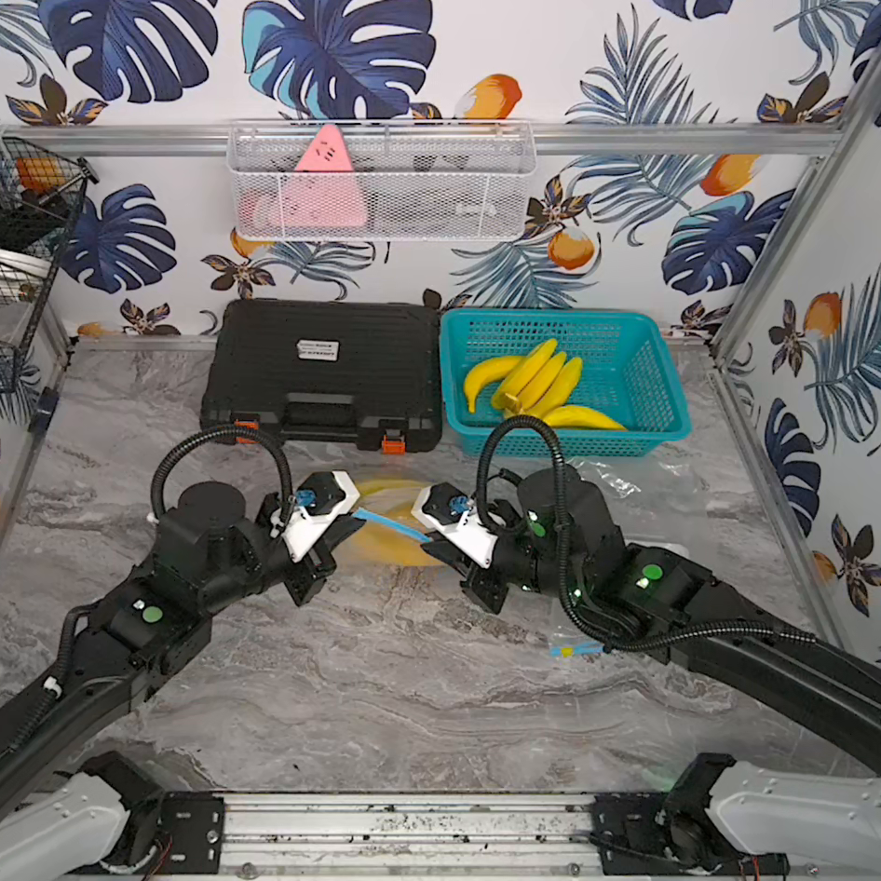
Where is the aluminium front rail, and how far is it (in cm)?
(281, 840), 77.2 cm
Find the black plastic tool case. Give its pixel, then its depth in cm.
(310, 372), 110.0 cm
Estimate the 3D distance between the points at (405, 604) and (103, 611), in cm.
46.4
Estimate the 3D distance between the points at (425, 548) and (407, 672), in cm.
20.8
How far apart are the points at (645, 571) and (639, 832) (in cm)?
37.8
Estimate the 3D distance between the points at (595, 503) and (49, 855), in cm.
52.8
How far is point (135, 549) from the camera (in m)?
0.987
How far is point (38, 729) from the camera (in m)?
0.481
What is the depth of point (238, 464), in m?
1.084
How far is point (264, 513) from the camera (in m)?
0.705
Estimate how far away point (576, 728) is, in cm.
83.9
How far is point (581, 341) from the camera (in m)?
1.166
